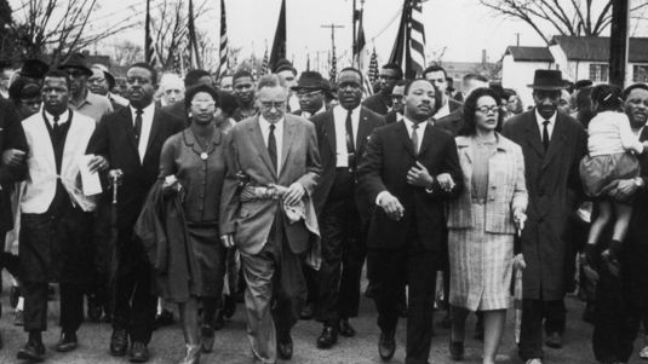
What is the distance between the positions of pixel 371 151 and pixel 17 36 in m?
7.58

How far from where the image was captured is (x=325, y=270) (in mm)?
7126

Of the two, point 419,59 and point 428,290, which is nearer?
point 428,290

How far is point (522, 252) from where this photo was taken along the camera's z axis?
634 centimetres

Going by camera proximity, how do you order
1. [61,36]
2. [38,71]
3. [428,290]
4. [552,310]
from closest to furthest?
[428,290], [552,310], [38,71], [61,36]

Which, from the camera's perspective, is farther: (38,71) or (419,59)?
(419,59)

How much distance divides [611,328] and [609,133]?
1.46 meters

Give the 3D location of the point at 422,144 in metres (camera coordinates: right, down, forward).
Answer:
(0.72, -0.28, 6.08)

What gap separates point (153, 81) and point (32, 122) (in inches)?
43.0

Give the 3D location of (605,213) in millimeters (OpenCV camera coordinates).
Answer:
(2179, 244, 6398)

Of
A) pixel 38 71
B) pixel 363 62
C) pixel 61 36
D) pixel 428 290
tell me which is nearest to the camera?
pixel 428 290

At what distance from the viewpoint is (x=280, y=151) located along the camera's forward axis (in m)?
6.12

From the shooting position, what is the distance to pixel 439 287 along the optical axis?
8.88 m

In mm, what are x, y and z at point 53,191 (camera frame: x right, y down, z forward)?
(-2151, 77, 6561)

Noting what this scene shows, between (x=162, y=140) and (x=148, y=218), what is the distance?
78 centimetres

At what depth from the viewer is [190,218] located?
6.25 metres

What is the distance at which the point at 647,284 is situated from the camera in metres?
6.34

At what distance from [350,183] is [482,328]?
176cm

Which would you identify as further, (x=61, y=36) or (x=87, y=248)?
(x=61, y=36)

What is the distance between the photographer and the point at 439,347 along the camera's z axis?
6.98 m

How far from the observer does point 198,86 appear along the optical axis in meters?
6.32

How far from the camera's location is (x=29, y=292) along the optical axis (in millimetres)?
6355

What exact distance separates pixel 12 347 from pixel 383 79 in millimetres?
5481
